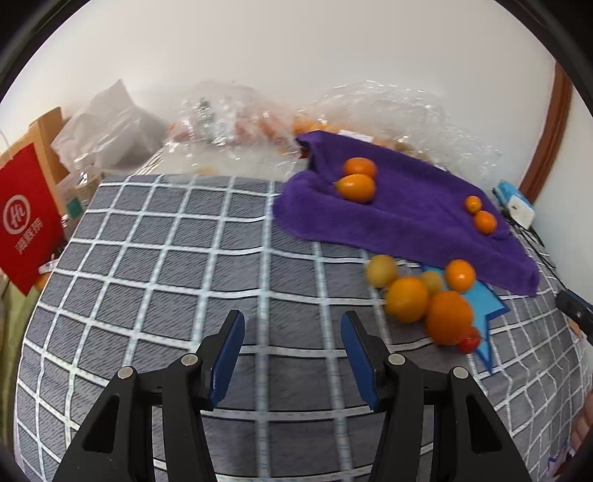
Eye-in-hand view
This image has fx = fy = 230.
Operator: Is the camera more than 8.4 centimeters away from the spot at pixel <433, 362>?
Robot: Yes
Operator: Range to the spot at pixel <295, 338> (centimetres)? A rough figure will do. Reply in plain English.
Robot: The spot at pixel <295, 338> lies at roughly 13 centimeters from the camera.
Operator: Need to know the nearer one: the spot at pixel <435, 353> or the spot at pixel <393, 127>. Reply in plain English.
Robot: The spot at pixel <435, 353> and the spot at pixel <393, 127> differ in depth, and the closer of them is the spot at pixel <435, 353>.
